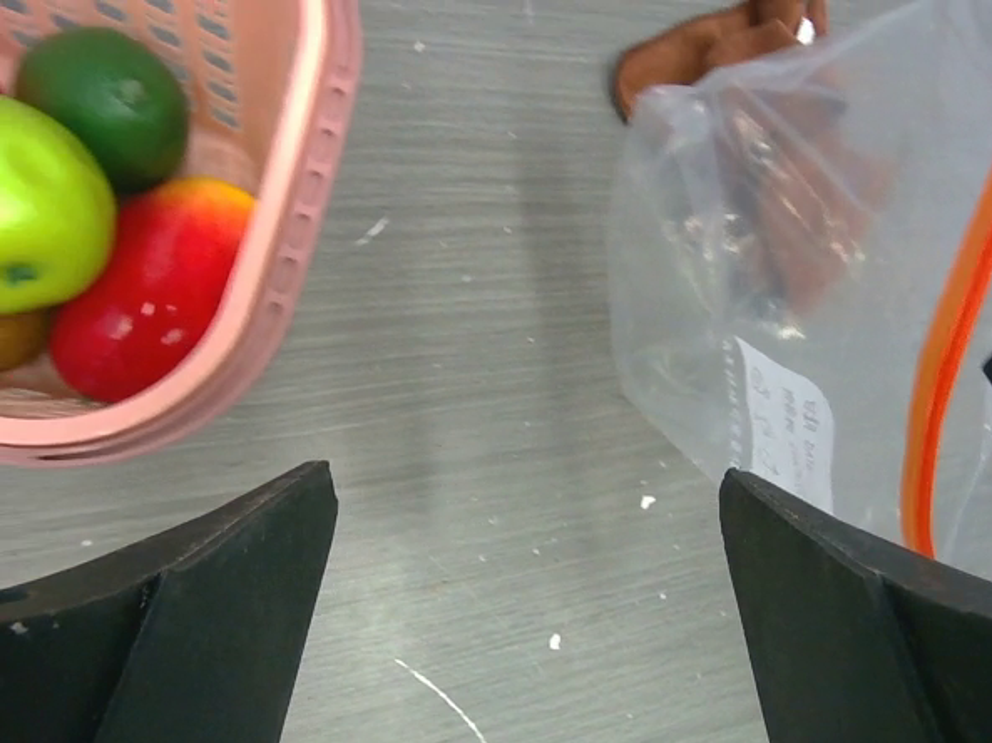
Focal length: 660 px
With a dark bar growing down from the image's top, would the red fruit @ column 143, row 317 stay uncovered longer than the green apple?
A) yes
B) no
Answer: A
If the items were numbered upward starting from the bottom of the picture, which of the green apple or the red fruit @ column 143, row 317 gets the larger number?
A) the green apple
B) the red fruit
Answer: A
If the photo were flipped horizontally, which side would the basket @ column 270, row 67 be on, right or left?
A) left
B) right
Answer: B
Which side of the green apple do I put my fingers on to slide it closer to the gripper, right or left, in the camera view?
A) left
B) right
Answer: A
